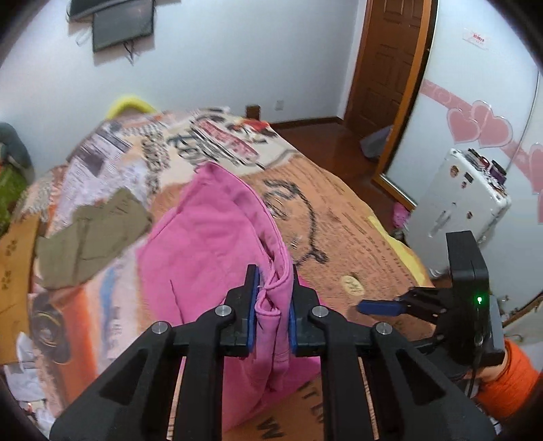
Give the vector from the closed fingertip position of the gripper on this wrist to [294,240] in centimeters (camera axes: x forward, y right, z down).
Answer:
(20.3, 3.5, 0.0)

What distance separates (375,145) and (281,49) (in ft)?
3.789

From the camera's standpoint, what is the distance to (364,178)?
150.5cm

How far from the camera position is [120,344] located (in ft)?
0.508

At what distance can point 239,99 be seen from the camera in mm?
1469

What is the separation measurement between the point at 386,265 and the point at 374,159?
1.691 metres

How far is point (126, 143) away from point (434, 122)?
4.808ft

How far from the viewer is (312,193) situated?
0.413 meters

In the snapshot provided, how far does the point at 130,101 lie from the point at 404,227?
74.25 inches

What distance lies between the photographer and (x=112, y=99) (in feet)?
2.907

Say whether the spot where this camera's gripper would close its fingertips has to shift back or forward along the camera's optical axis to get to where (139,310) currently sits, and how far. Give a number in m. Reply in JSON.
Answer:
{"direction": "forward", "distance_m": 0.062}

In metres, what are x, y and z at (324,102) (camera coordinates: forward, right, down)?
(1.973, 0.563, -1.261)

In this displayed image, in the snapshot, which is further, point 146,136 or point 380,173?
point 380,173

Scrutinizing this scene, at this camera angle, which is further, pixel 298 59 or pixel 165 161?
pixel 298 59

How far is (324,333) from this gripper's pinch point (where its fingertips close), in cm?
6.7

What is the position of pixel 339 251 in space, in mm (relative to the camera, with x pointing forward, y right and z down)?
(325, 110, 54)

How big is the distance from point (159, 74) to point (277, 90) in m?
1.015

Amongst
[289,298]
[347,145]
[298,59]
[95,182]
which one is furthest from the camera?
[347,145]

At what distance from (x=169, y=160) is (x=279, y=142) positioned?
0.998 feet

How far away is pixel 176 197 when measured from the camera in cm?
35.0

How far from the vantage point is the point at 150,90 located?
1.023 meters

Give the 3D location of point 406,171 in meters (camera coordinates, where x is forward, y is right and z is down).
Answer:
(1.162, 0.892, -0.315)

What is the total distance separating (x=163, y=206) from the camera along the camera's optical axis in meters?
0.353

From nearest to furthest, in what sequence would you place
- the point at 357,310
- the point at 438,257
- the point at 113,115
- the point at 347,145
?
the point at 357,310 < the point at 438,257 < the point at 113,115 < the point at 347,145

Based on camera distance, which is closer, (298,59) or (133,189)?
(133,189)

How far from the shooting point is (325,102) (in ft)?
6.491

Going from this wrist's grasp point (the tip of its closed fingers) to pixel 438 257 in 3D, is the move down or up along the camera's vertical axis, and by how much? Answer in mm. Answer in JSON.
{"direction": "down", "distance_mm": 155}
